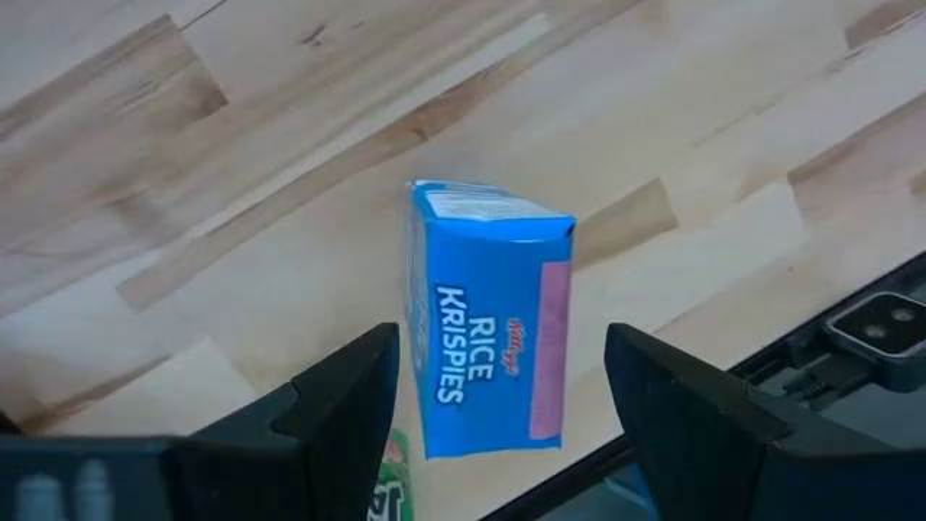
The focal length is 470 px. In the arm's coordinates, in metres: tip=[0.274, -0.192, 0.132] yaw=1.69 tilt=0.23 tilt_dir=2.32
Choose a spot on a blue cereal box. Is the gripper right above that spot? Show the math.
Blue cereal box: pixel (489, 243)
Where the gripper would land: (492, 322)
Error right in the image ≈ 0.000 m
Error up in the image ≈ 0.021 m
Image right, in the arm's axes = (cos(yaw), sin(yaw)) = (cos(1.69), sin(1.69)) = (-0.119, 0.993)
Image up, in the arm's axes = (-sin(yaw), cos(yaw)) = (-0.993, -0.119)
Move = error right * image right + error up * image up = 0.000 * (-0.119, 0.993) + 0.021 * (-0.993, -0.119) = (-0.021, -0.002) m
New position = tip + move = (0.274, -0.192) + (-0.021, -0.002) = (0.253, -0.194) m
Distance to move = sqrt((-0.021)^2 + (-0.002)^2) = 0.021 m
Lined up (within 0.02 m)? 0.021 >= 0.02, so no
